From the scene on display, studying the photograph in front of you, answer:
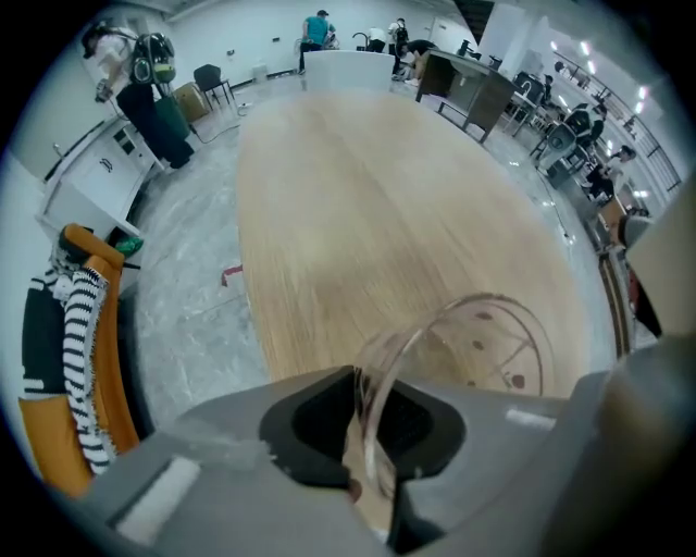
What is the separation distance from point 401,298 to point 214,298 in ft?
2.466

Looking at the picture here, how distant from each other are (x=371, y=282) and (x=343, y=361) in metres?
0.067

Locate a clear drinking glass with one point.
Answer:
(477, 348)

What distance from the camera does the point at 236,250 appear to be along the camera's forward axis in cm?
63.0

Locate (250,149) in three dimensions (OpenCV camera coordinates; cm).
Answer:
(-16.1, -21.1, 19.1)

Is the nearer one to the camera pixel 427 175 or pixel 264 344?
pixel 264 344

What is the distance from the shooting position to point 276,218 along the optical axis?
151 millimetres

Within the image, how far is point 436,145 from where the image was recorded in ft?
0.725

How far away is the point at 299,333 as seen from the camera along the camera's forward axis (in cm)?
12.1

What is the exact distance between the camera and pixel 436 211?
16.5cm

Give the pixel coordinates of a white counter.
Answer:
(345, 67)

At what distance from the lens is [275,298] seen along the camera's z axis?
12.8 cm

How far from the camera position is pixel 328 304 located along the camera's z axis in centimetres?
12.9

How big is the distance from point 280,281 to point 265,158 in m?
0.192

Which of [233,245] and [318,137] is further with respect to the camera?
[233,245]

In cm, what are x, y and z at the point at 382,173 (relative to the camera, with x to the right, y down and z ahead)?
(3.7, -13.6, 17.9)

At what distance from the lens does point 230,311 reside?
0.554 meters

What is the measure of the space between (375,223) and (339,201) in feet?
0.148

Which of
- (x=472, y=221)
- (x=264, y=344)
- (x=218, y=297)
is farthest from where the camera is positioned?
(x=218, y=297)
